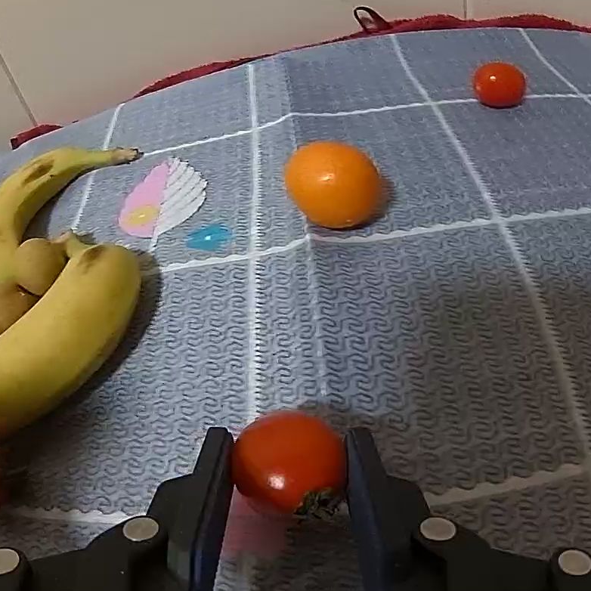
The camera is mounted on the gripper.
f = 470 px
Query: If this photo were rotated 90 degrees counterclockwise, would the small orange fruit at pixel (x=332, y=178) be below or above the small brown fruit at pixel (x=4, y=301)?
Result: above
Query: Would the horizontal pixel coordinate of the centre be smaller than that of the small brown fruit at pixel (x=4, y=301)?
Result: no
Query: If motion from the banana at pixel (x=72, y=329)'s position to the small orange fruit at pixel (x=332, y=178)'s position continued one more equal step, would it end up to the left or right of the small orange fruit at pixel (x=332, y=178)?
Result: right
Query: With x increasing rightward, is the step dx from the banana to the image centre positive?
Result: yes
